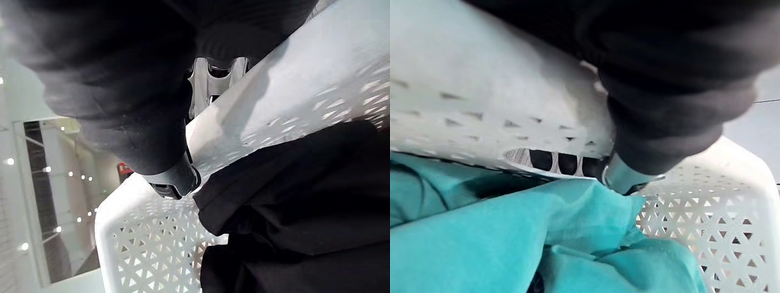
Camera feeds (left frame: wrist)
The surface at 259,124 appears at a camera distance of 8 cm.
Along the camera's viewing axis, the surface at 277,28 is 6 cm out.
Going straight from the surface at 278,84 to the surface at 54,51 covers 7 cm.
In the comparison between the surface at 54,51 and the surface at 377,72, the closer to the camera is the surface at 54,51.
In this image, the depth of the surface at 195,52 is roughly 6 cm.
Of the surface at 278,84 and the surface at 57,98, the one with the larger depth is the surface at 278,84.
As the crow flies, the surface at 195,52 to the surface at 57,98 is 5 cm.
